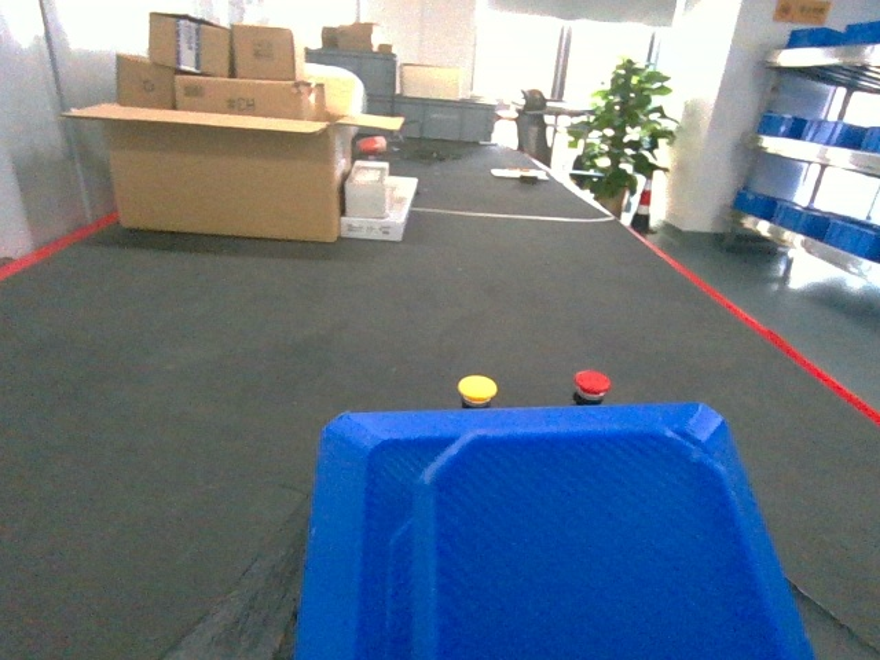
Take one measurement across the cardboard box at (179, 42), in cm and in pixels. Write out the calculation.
True size ~ 15.0 cm
Edge pixels: (150, 37), (230, 51)
Size in the image = sqrt((230 - 150)**2 + (51 - 37)**2) = 81 px
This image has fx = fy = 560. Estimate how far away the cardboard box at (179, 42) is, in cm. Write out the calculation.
Distance = focal length * true size / size in the image = 560 * 15.0 / 81 = 103.7 cm
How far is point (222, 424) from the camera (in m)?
0.60
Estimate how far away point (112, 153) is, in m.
1.10
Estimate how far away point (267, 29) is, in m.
1.07
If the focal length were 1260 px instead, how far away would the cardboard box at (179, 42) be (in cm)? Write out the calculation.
Distance = focal length * true size / size in the image = 1260 * 15.0 / 81 = 233.3 cm
